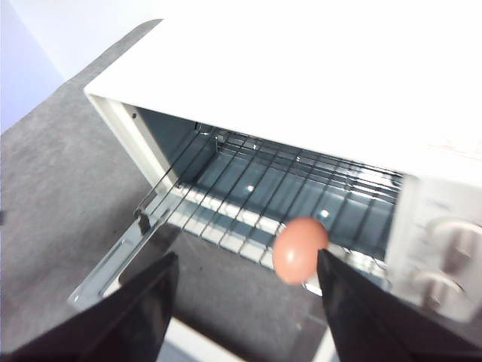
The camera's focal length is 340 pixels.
> Imagine the robot picked up the egg and placed it at the rack @ (254,184). Would it have moved the object closer to the camera or farther from the camera?
farther
> I need the egg lined up with the gripper without moving the gripper. Should I move it left or right, as it appears in the image?
left
> Would the rack @ (254,184) need to be moved right to sit directly in line with the unmoving gripper? Return a boolean.
false
